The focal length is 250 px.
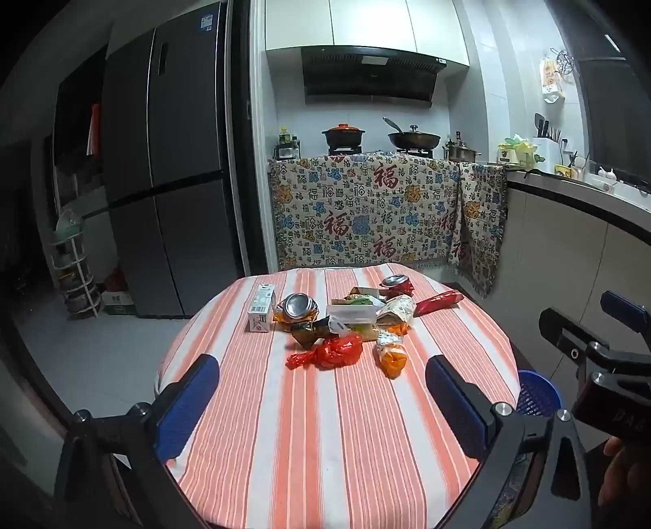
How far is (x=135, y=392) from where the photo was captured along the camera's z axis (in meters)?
0.91

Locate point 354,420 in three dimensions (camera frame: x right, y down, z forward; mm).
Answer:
(37, 163, 252)

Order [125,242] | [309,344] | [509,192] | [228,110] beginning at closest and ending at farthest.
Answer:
[309,344] < [509,192] < [228,110] < [125,242]

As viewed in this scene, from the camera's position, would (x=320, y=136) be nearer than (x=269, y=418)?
No

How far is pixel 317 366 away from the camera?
33.9 cm

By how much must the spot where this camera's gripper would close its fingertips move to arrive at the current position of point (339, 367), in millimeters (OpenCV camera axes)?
(25, 90, 204)

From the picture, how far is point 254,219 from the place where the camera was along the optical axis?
114.1 cm

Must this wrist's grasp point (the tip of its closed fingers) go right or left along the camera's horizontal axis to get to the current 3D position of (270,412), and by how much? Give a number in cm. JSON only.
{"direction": "left", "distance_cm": 6.3}

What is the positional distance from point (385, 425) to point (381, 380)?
7.4 centimetres

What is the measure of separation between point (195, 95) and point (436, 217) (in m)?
1.39

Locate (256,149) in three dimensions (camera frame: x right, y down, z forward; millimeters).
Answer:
(-297, -581, 1002)

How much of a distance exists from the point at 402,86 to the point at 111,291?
104.23 inches

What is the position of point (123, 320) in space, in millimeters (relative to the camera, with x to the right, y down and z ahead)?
(-1544, 331, 1475)

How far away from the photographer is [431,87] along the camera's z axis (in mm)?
1280

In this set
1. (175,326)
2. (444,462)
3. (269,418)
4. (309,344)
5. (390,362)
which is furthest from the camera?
(175,326)

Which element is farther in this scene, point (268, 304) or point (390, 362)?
point (268, 304)

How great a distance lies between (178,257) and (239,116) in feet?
2.70

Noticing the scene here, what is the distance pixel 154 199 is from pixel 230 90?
699 mm

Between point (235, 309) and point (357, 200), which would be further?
point (357, 200)

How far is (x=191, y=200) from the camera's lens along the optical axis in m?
1.10

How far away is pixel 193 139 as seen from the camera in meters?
0.98

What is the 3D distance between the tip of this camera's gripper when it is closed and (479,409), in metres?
0.09

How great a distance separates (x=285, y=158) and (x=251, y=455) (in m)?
1.22

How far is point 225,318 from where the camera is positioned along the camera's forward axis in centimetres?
48.2

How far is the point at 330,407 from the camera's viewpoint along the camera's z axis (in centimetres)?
27.5

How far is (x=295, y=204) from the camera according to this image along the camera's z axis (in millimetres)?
1158

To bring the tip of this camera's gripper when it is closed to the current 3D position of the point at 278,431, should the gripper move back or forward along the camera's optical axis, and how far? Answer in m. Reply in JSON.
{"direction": "forward", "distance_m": 0.116}
